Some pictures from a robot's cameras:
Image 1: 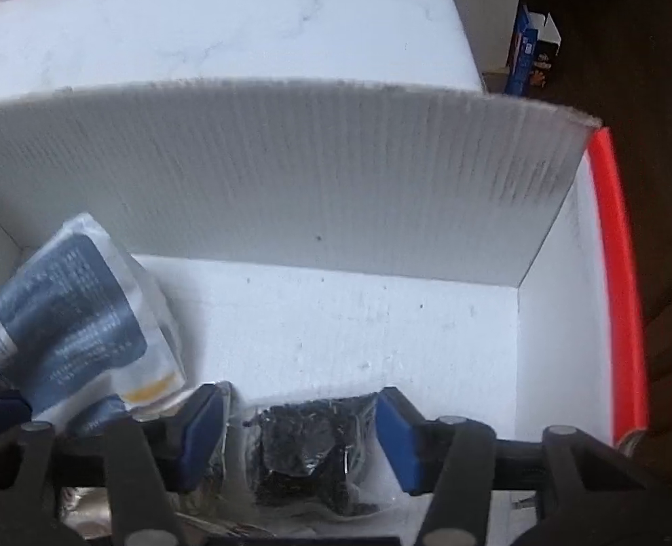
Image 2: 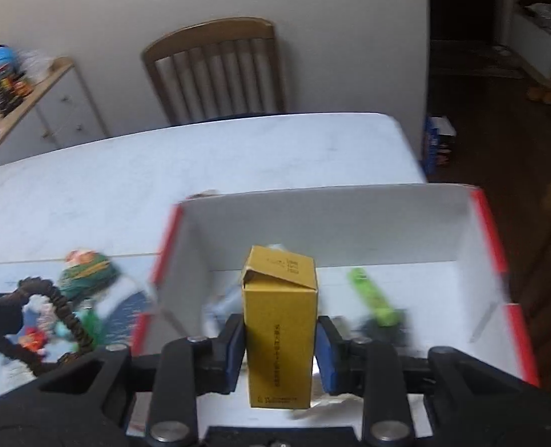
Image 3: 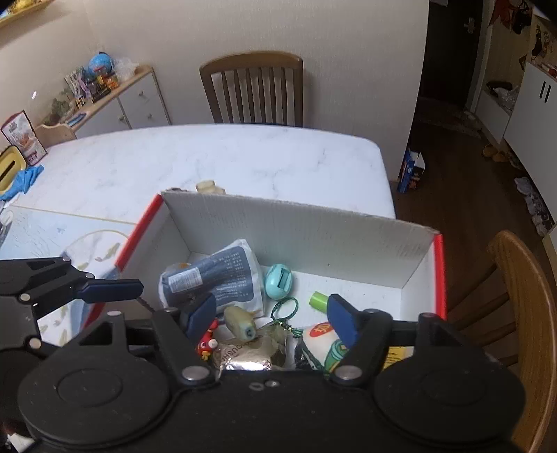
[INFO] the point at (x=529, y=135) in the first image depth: 6 inches
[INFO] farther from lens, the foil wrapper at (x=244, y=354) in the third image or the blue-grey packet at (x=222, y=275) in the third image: The blue-grey packet
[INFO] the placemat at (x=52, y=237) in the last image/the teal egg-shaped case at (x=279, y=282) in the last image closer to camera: The teal egg-shaped case
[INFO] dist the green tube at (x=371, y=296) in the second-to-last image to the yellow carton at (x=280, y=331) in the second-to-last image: 9 inches
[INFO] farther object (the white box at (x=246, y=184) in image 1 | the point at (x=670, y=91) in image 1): The point at (x=670, y=91) in image 1
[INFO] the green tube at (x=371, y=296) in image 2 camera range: 13 inches
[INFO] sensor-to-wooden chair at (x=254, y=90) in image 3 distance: 42 inches
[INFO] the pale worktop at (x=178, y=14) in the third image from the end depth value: 14 inches
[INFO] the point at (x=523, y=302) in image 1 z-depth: 9 inches
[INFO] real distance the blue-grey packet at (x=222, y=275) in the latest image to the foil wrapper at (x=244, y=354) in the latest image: 3 inches
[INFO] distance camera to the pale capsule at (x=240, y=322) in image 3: 9 inches
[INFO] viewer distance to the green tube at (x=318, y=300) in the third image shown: 11 inches
